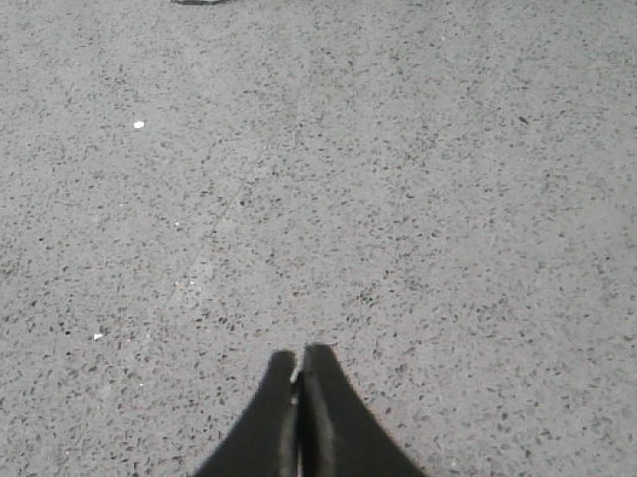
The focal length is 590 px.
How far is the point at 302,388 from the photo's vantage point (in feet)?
0.31

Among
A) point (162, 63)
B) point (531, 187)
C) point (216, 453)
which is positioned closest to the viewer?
point (216, 453)

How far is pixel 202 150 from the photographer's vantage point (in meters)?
0.32

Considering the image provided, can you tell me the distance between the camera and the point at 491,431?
22.5 cm

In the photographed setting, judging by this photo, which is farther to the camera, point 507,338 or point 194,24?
point 194,24

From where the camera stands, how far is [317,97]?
1.120 feet

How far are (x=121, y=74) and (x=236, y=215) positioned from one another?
14.3 cm

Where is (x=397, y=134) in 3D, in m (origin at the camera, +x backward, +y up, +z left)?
(-0.319, 0.056, -0.042)

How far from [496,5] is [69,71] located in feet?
0.89

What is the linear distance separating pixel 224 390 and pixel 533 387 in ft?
0.40

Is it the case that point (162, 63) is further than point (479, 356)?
Yes

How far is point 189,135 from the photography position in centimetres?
33.2

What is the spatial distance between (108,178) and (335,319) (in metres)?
0.15

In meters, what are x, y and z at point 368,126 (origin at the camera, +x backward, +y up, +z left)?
(-0.324, 0.061, -0.027)

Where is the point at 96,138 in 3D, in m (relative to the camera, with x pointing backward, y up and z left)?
(-0.338, 0.057, 0.127)

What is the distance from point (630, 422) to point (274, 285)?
0.487 feet

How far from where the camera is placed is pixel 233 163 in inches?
12.47

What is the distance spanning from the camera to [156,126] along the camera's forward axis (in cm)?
33.9

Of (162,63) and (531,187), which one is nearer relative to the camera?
(531,187)

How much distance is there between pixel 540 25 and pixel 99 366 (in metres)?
0.31

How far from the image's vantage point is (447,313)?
0.26 m

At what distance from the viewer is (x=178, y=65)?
369mm

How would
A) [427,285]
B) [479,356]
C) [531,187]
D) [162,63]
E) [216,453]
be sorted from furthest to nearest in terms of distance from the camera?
[162,63] → [531,187] → [427,285] → [479,356] → [216,453]
